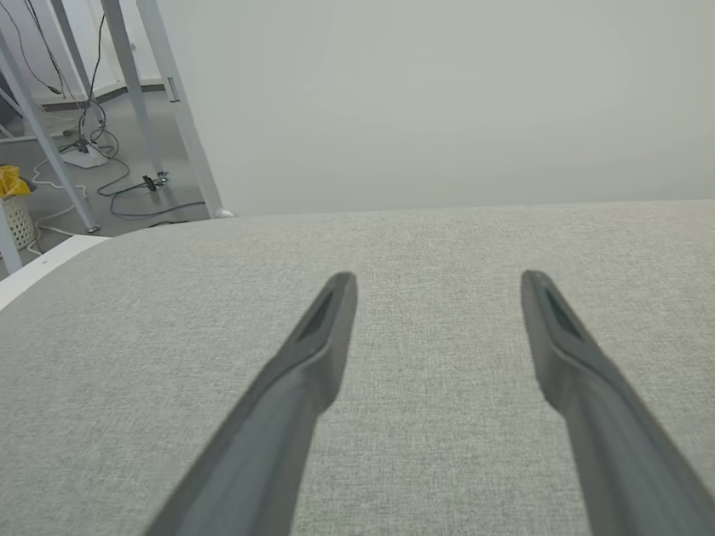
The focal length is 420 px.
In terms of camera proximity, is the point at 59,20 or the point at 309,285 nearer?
the point at 309,285

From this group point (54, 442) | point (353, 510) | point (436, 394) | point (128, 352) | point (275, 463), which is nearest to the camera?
point (275, 463)

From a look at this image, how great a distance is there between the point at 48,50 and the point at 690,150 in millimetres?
2814

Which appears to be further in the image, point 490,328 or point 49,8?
point 49,8

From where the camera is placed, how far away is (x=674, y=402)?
7.57 inches

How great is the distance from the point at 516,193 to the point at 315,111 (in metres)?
0.331

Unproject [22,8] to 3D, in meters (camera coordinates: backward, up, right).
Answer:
(-2.083, 1.233, -1.588)

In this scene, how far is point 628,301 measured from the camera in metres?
0.254

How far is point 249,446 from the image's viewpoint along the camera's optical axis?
0.211 feet

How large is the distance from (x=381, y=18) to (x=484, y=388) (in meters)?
0.493

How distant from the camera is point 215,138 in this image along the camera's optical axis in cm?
67.6

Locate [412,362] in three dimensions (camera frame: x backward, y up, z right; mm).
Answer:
(-244, -55, 33)

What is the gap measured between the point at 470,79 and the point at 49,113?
2.700 m

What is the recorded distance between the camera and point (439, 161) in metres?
0.620

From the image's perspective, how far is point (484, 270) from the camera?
0.306 metres

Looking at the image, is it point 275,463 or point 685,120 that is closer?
point 275,463

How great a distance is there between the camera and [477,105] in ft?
1.835

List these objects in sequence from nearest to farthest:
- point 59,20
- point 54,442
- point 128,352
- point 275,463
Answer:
point 275,463, point 54,442, point 128,352, point 59,20

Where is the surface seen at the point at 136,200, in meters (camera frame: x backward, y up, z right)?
(-1.521, 0.234, -0.747)

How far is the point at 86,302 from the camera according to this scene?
14.20 inches

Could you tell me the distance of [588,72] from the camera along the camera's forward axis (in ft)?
1.652

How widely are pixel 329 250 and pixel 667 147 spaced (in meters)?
0.530

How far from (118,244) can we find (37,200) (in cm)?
142.0
